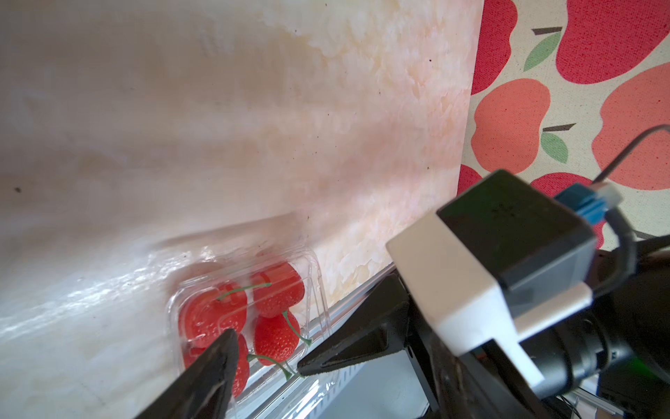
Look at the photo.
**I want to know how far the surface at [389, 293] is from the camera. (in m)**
0.135 meters

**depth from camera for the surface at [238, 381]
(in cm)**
15.0 centimeters

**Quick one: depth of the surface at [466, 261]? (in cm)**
6.1 centimeters

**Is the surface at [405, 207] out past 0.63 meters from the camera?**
no

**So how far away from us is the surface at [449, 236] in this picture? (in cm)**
6.7 centimeters

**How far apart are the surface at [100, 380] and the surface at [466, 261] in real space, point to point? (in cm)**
19.6 centimeters

